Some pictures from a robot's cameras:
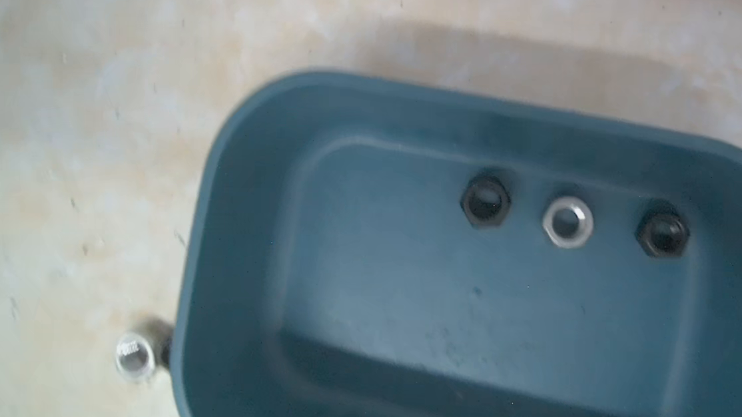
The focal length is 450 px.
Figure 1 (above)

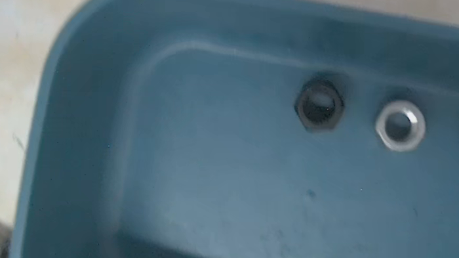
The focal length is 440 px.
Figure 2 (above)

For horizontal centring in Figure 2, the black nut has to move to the left.
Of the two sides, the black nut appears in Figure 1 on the right.
